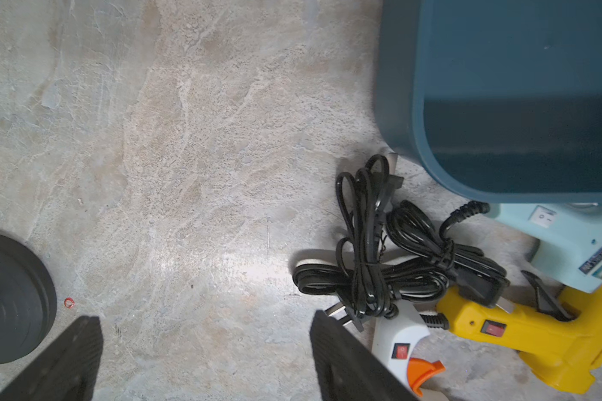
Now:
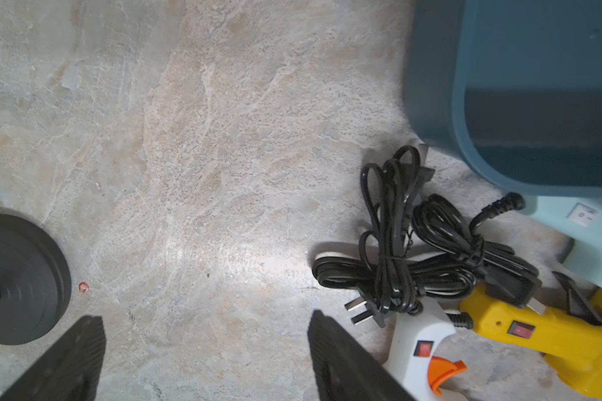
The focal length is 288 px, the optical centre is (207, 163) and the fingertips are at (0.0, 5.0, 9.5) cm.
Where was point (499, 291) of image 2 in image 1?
[470, 292]
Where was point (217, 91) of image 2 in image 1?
[194, 106]
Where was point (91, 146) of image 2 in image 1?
[72, 163]
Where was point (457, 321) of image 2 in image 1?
[434, 322]
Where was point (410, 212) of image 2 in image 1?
[382, 219]
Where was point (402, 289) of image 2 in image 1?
[377, 294]
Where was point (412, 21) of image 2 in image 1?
[378, 36]
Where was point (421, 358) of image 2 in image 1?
[399, 361]
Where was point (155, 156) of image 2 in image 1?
[136, 171]
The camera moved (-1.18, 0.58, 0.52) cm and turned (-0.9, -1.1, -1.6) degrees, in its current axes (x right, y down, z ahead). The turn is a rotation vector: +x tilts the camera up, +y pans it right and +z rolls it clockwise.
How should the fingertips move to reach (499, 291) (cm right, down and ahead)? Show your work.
In image 1: (470, 292)
Lens distortion: small
With the camera's turn undone = (470, 292) rotated by (0.9, 1.1, 1.6) degrees = (475, 296)
Disparity in x = 475 − 499 = -24 px
Pixels from centre = 475 − 207 = 268 px
Depth = (focal length × move right − pixels from centre × move ahead) / disparity = (288 × (-1.18) − 268 × 0.52) / (-24) = (-339.84 − 139.36) / (-24) = -479.2 / (-24) = 20.0 cm
Right of the camera ≈ 20.4 cm
Down from the camera ≈ 8.3 cm
From the fingertips = (right, down, depth) − fingertips = (20.4, 8.3, 20.0) − (0.0, 5.0, 9.5) = (20.4, 3.3, 10.5) cm
Between the fingers? no
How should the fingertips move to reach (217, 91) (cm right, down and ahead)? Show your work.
In image 1: (194, 106)
Lens distortion: small
With the camera's turn undone = (194, 106) rotated by (0.9, 1.1, 1.6) degrees = (201, 101)
Disparity in x = 201 − 217 = -16 px
Pixels from centre = 201 − 207 = -6 px
Depth = (focal length × move right − pixels from centre × move ahead) / disparity = (288 × (-1.18) − (-6) × 0.52) / (-16) = (-339.84 − (-3.12)) / (-16) = -336.72 / (-16) = 21.0 cm
Right of the camera ≈ 0.7 cm
Down from the camera ≈ -5.0 cm
From the fingertips = (right, down, depth) − fingertips = (0.7, -5.0, 21.0) − (0.0, 5.0, 9.5) = (0.7, -10.0, 11.5) cm
Between the fingers? no
